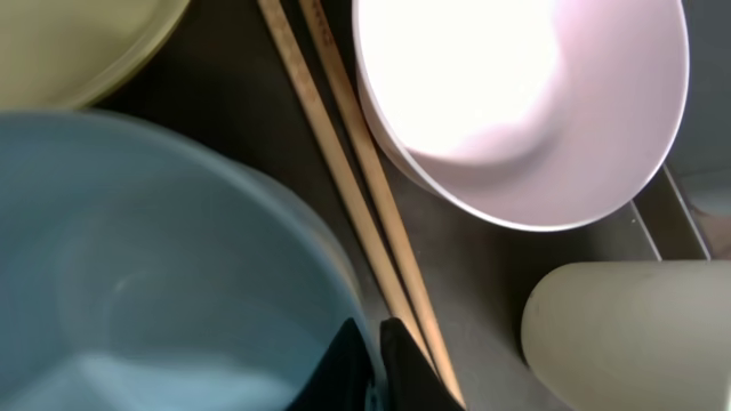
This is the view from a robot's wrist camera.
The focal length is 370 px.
The light blue bowl at [150, 263] sits 0.125 m from the camera.
The estimated distance from the chopsticks at [355, 194] to the light blue bowl at [150, 263] is 0.076 m.
The distance from the camera to the chopsticks at [355, 194] is 0.144 m.
The estimated depth of pixel [570, 199] from the camera is 0.130 m.
